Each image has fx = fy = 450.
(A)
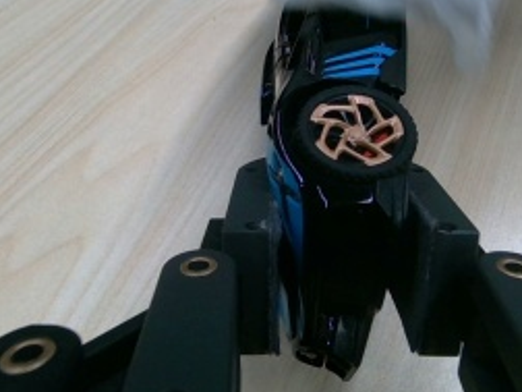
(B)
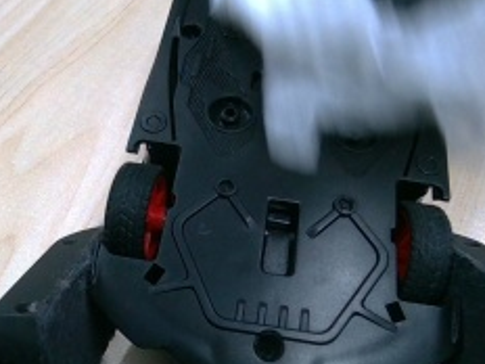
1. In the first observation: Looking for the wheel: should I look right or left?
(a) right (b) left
a
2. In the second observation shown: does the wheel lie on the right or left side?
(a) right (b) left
b
